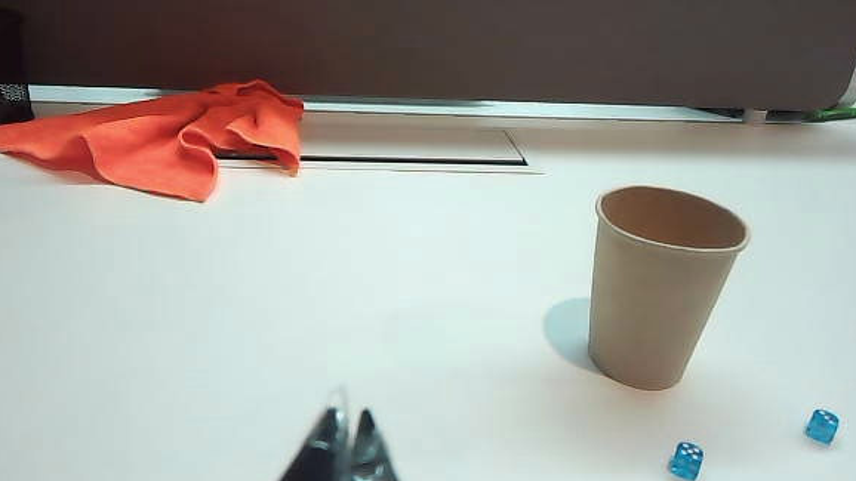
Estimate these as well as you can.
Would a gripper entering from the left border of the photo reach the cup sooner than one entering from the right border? no
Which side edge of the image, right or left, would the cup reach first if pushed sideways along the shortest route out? right
